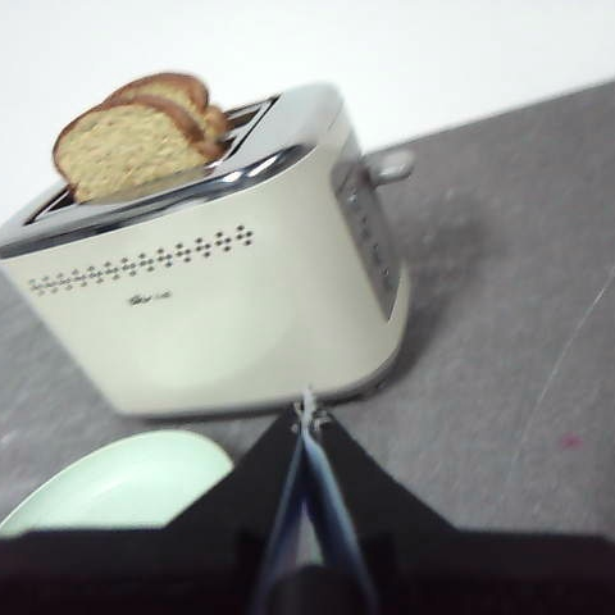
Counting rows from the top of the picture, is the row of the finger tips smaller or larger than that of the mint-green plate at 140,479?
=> The row number is smaller for the finger tips.
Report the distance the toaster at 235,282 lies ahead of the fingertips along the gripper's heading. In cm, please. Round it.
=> Approx. 21cm.
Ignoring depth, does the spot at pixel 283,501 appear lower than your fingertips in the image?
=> Yes.
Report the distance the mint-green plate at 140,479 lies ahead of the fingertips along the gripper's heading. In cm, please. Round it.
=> Approx. 22cm.
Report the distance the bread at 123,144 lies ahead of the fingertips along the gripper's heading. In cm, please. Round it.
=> Approx. 24cm.
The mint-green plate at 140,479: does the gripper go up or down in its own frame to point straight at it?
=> It's down.
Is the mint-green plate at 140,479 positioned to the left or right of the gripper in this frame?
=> The mint-green plate at 140,479? left.
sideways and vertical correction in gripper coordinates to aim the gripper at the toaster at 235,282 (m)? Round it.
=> You'd move 0.04m left and 0.04m down.
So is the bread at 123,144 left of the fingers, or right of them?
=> left
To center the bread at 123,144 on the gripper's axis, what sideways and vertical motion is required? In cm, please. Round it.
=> Shift 11cm left and 4cm up.
